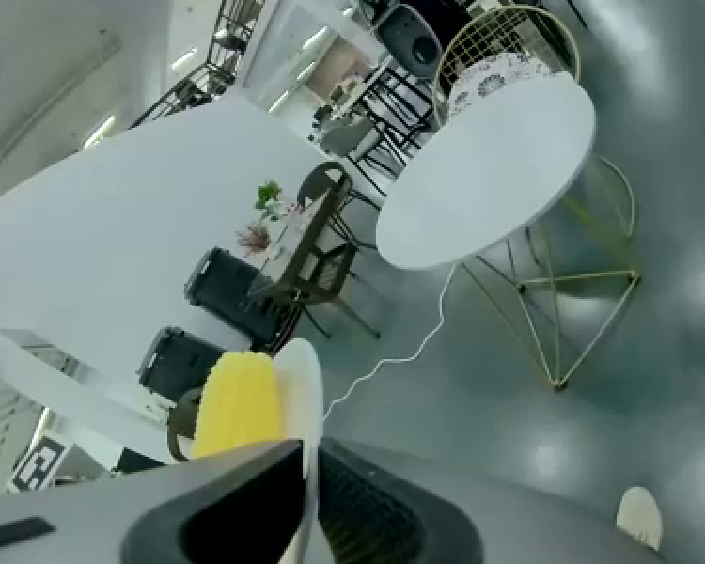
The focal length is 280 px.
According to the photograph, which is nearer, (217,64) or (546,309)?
(546,309)

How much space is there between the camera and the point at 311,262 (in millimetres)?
2111

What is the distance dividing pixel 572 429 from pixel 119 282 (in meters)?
3.47

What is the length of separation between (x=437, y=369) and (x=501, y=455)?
45.0 centimetres

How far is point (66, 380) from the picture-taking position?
1.53 meters

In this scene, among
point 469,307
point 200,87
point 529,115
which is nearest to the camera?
point 529,115

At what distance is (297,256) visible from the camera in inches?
54.56

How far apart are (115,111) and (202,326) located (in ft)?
19.08

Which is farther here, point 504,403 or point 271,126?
point 271,126

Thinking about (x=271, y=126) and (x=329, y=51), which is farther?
(x=329, y=51)

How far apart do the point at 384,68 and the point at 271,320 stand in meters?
2.77

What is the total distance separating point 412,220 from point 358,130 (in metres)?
2.02

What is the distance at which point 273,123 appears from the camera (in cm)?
372.2

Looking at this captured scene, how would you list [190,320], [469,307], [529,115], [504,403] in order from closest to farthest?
[529,115], [504,403], [469,307], [190,320]

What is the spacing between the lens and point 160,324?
2.48 meters

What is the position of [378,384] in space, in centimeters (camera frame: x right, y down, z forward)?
(13.8, 50.8, 136.9)

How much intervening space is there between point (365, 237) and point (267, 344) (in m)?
1.38

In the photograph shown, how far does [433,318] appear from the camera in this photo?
4.387ft

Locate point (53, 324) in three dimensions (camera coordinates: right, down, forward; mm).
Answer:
(-3003, 366, 1959)

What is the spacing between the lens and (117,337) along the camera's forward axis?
7.443ft

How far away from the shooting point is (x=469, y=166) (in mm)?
550

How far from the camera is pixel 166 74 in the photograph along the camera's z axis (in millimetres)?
4610

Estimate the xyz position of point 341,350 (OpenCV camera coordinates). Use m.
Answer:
(-0.069, 0.445, 1.815)
